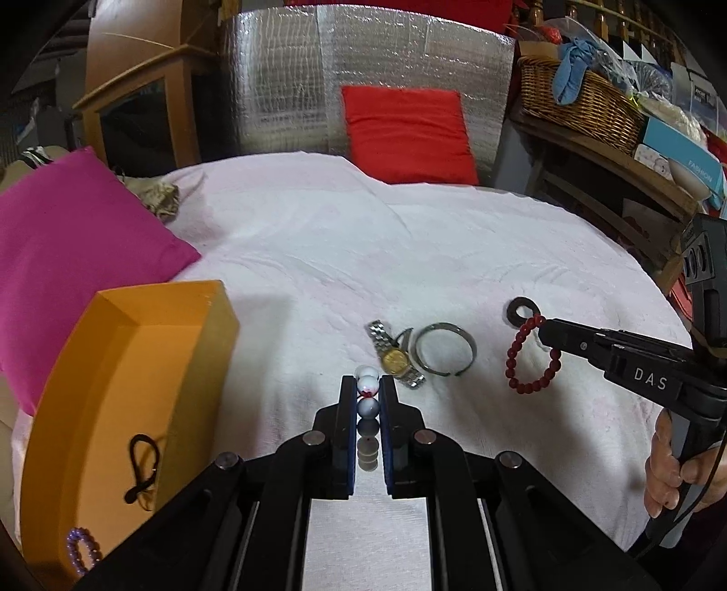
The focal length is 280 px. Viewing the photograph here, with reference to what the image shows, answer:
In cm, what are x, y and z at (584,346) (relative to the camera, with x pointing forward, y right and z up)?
(13.4, 14.0, -2.2)

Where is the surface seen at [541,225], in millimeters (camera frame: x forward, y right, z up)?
(497, 389, 189)

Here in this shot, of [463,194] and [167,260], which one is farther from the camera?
[463,194]

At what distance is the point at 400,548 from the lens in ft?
0.45

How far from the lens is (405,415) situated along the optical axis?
0.299 feet

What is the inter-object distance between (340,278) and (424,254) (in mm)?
126

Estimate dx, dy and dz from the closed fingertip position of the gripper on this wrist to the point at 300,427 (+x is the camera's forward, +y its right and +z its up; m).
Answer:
(0.072, -0.049, -0.055)

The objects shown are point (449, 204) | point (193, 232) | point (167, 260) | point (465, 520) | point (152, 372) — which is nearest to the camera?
point (465, 520)

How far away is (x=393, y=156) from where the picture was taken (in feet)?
2.29

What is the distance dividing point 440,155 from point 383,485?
83.3 centimetres

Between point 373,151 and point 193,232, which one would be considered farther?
point 373,151

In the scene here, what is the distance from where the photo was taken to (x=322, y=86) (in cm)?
68.9

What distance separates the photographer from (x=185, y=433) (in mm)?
151

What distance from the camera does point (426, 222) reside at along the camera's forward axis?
45.6 centimetres

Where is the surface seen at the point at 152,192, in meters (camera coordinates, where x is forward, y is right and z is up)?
(0.371, -0.388, 0.221)

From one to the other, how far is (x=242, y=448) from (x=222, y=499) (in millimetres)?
159

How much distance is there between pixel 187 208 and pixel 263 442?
0.47 meters

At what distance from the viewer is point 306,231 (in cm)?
44.0

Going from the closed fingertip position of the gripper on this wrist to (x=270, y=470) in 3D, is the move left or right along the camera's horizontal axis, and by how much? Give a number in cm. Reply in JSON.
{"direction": "left", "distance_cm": 2.5}

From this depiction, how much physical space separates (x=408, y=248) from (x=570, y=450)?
0.32 meters

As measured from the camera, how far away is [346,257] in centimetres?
37.2

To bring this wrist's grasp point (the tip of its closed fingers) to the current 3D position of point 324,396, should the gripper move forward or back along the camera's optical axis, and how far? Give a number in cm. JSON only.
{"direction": "forward", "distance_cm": 9.3}

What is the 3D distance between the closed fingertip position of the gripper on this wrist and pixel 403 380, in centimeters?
11.7

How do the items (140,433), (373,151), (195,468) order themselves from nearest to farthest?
(195,468)
(140,433)
(373,151)

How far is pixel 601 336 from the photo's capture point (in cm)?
12.2

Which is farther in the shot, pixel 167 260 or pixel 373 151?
pixel 373 151

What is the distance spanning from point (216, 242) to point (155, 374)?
30.1 cm
